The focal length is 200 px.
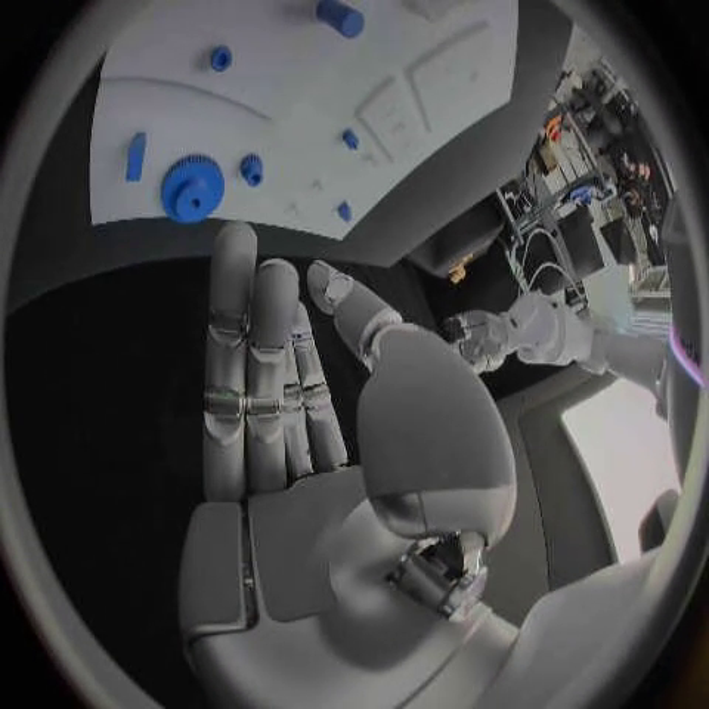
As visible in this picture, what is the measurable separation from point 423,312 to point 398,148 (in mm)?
2287

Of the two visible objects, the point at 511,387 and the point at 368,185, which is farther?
the point at 511,387

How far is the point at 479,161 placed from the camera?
0.304 m

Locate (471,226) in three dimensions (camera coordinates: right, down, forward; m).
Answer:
(0.815, -0.672, 1.061)

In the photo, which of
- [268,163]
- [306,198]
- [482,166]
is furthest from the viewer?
[482,166]

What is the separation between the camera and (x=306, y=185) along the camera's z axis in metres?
0.213

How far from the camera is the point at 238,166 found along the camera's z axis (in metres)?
0.141

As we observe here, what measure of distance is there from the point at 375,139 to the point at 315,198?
0.339 feet

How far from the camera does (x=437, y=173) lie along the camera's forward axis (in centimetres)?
31.5

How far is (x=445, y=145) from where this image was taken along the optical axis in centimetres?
24.1

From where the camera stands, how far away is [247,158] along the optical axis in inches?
5.39

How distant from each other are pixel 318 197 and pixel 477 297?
106.43 inches

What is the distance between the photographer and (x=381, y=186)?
28.4 centimetres

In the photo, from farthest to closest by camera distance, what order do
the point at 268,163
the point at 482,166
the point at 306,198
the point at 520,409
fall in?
the point at 520,409 → the point at 482,166 → the point at 306,198 → the point at 268,163

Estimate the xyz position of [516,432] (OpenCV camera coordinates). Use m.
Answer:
(2.001, 0.747, 1.796)

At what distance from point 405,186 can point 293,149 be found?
0.251 metres

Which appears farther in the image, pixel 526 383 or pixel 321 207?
pixel 526 383

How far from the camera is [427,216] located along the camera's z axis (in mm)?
487

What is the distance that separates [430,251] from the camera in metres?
1.268

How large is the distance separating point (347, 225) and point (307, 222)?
94mm

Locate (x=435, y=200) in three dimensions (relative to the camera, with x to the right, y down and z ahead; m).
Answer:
(0.216, -0.308, 0.413)

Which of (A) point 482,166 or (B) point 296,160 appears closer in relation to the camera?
(B) point 296,160
